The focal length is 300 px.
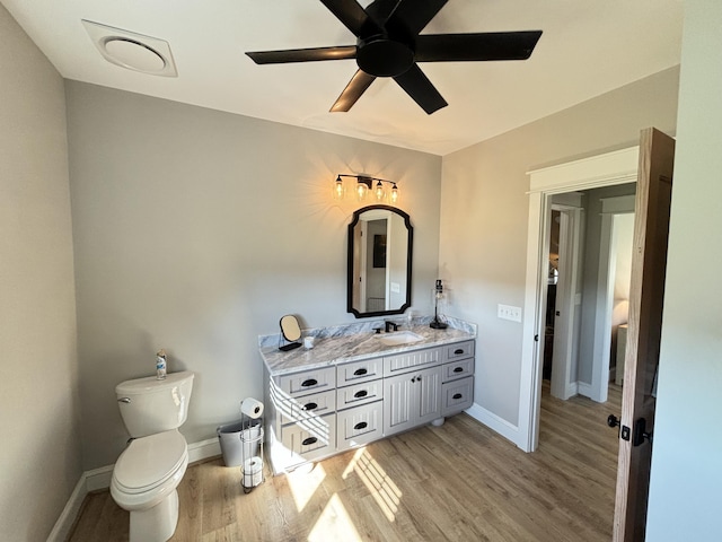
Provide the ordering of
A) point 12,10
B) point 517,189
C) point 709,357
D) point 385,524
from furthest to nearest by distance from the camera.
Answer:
1. point 517,189
2. point 385,524
3. point 12,10
4. point 709,357

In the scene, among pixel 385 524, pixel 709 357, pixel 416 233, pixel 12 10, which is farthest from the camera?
pixel 416 233

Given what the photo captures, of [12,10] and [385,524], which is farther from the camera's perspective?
[385,524]

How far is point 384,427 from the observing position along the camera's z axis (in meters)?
2.41

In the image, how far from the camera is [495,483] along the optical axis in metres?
2.05

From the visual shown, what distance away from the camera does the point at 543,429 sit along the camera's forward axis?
2.67m

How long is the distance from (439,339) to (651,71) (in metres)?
2.19

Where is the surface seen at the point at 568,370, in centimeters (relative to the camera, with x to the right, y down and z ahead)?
(223, 107, 320)

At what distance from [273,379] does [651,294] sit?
1990 mm

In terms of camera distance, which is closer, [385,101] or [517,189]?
[385,101]

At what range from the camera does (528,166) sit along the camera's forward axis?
2.35 meters

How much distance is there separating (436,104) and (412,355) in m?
1.82

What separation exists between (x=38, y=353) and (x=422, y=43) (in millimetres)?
2239

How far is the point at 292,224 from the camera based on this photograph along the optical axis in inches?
97.3

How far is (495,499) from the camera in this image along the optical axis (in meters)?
1.92

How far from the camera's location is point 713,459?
780 mm

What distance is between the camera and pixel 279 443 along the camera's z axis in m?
2.03

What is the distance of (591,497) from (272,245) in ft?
9.27

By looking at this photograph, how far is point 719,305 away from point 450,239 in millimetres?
2361

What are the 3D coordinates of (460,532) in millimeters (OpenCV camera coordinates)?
(570, 1490, 1696)

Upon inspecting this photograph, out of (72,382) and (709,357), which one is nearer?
(709,357)

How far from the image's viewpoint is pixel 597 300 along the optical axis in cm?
312

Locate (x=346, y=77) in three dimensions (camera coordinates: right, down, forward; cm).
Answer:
(-8, -115, 177)
